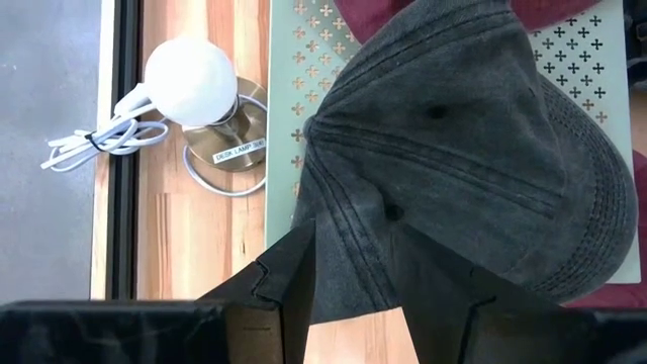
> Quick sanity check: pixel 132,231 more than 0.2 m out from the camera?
yes
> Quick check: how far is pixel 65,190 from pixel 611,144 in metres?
1.392
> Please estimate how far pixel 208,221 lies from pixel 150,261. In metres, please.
0.069
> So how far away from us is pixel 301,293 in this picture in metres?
0.076
